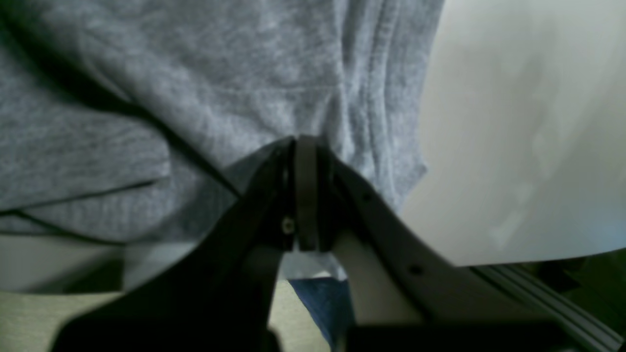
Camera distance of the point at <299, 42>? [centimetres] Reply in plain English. The depth is 10.3 centimetres.
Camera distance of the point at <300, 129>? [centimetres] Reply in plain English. The depth is 10.8 centimetres.
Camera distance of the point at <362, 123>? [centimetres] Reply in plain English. The depth is 11.6 centimetres.
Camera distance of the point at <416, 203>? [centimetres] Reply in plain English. The depth is 15.9 centimetres.
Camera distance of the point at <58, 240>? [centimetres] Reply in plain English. The depth is 9.5 centimetres.
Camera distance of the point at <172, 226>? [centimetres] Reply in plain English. The depth is 10.9 centimetres.
